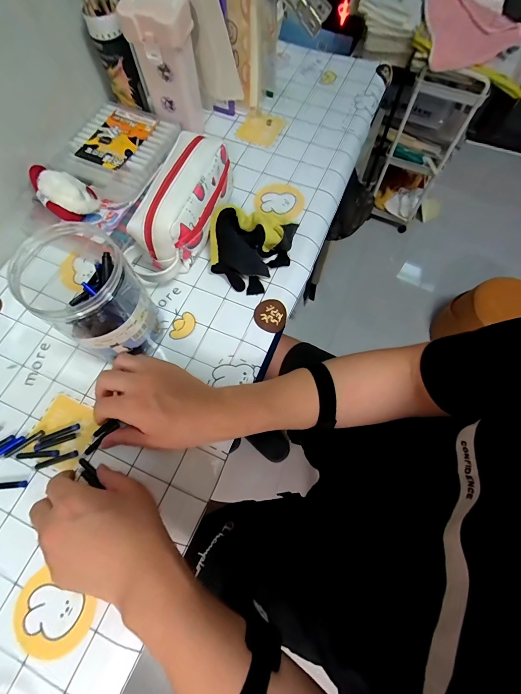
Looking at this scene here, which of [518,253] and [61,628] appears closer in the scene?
[61,628]

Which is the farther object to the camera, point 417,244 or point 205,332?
point 417,244

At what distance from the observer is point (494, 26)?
0.962 metres

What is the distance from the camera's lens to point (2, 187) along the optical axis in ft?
1.462

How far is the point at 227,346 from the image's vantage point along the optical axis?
16.42 inches

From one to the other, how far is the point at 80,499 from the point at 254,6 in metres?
0.652

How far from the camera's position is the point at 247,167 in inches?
21.13

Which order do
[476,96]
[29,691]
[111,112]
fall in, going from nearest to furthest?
[29,691] < [111,112] < [476,96]

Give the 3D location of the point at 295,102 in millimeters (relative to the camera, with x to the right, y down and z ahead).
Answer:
(67, -472, 600)

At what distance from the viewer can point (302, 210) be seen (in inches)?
19.80

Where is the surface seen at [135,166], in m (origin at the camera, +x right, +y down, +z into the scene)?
(-0.191, -0.276, 0.475)

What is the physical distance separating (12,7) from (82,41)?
0.302ft

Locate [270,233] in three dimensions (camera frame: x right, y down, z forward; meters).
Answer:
(0.015, -0.160, 0.440)

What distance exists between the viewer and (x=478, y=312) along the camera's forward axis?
1131 mm

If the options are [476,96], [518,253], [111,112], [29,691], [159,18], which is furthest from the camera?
[518,253]

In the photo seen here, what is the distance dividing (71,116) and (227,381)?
48.1 cm

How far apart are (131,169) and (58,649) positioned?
587mm

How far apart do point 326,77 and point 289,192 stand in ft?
1.044

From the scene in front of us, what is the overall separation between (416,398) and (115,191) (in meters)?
0.509

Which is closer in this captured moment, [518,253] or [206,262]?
[206,262]

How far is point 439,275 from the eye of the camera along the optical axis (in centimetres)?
144.8

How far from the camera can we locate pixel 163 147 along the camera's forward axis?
497mm

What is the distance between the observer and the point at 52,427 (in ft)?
1.236
